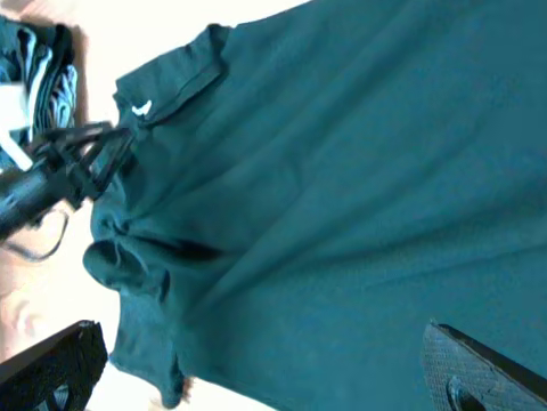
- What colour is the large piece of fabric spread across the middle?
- It is a dark teal green.
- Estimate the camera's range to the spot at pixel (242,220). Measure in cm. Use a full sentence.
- Along the camera's viewing axis, the spot at pixel (242,220) is 38 cm out.
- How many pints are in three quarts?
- Six pints
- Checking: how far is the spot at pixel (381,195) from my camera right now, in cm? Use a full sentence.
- The spot at pixel (381,195) is at a depth of 30 cm.
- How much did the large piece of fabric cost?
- The photo doesn't show a price, so I can't tell what it cost.
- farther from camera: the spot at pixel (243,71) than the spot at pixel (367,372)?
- yes
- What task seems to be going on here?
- A robot seems to be handling fabric, perhaps to fold or straighten it.
